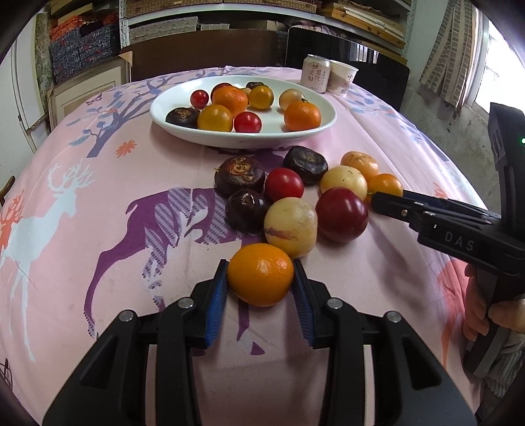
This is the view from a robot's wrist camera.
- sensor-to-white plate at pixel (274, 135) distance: 17 cm.
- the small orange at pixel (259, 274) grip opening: 3 cm.
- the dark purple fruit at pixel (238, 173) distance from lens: 16 cm.
